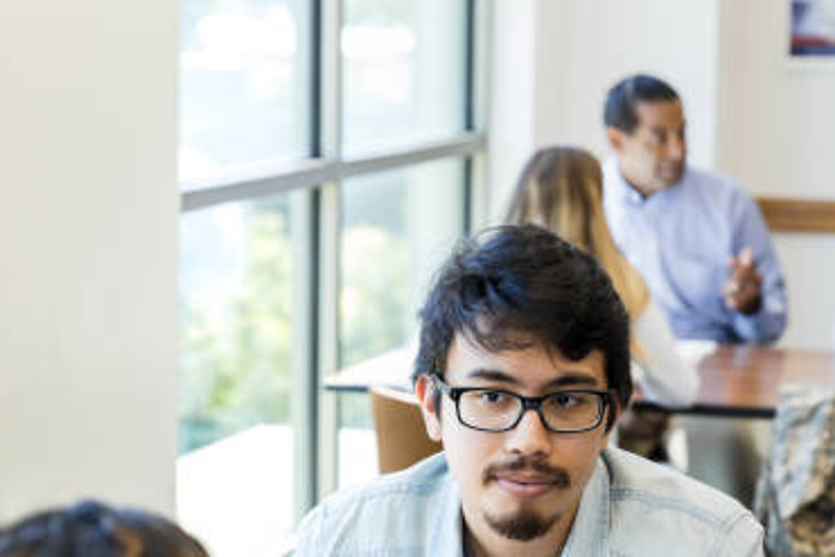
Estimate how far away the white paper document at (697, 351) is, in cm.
475.8
